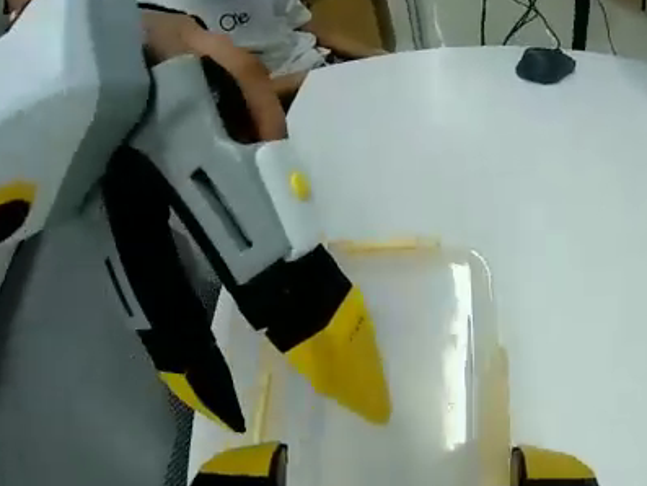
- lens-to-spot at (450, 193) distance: 0.276 m
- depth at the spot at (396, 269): 0.251 m
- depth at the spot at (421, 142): 0.325 m
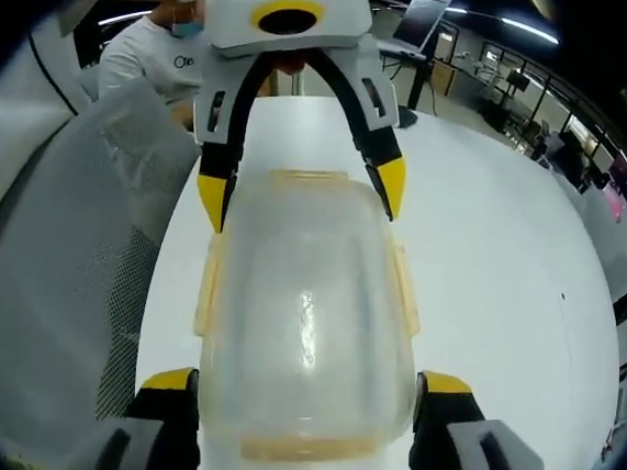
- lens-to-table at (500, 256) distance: 0.237 m
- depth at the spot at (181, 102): 0.549 m
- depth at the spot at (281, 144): 0.325 m
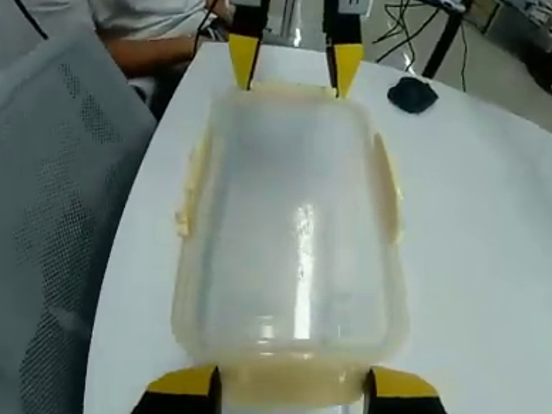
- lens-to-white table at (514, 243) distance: 0.308 m
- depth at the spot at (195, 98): 0.374 m
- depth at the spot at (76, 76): 0.231 m
